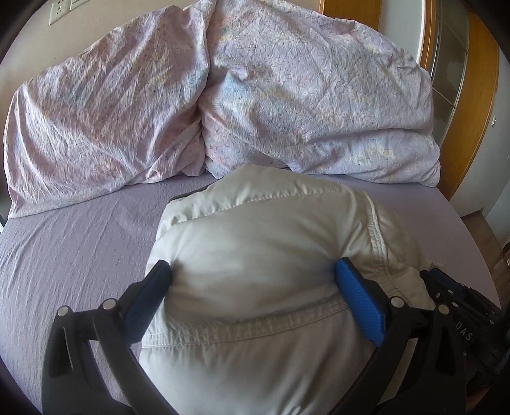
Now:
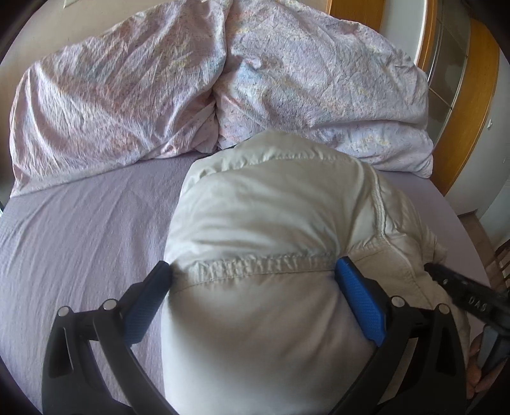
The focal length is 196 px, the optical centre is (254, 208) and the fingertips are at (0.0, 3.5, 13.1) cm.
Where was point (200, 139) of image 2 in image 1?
[185, 163]
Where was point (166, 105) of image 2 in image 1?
[146, 128]
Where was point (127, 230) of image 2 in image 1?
[111, 266]
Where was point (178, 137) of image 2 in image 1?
[161, 162]
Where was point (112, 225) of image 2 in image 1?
[97, 259]
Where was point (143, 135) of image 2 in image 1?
[126, 161]
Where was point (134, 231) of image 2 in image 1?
[117, 267]
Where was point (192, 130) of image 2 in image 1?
[175, 154]
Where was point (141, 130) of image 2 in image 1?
[123, 156]
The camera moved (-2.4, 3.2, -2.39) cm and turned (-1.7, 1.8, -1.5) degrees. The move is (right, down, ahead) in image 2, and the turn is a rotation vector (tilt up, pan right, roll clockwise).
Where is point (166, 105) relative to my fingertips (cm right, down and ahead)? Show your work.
In image 1: (146, 128)
Lens distortion: too large to triangulate
Depth ~ 24.9 cm
Right of the camera ~ -13.5 cm
Down from the camera ~ -15.7 cm
Offset = (right, down, depth) - fingertips = (-13.5, -15.7, 24.9) - (0.0, 3.5, 13.1) = (-13.5, -19.2, 11.8) cm
Would the fingertips close on that exact spot? no
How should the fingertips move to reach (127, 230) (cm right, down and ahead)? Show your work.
In image 1: (111, 266)
Lens distortion: too large to triangulate
Depth ~ 20.2 cm
Right of the camera ~ -15.5 cm
Down from the camera ~ 2.8 cm
Offset = (right, down, depth) - fingertips = (-15.5, 2.8, 20.2) - (0.0, 3.5, 13.1) = (-15.5, -0.7, 7.1) cm
Would the fingertips close on that exact spot? no
